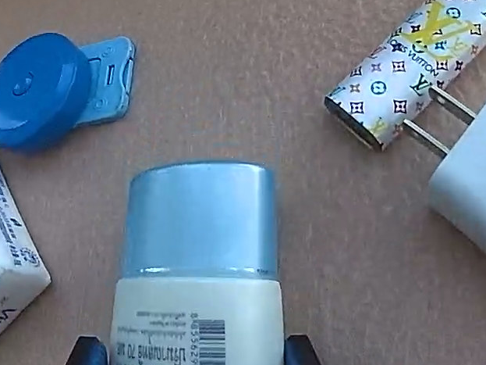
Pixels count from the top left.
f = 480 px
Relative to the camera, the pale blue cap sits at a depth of 11.9 cm.
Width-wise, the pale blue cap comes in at 3.9 cm.
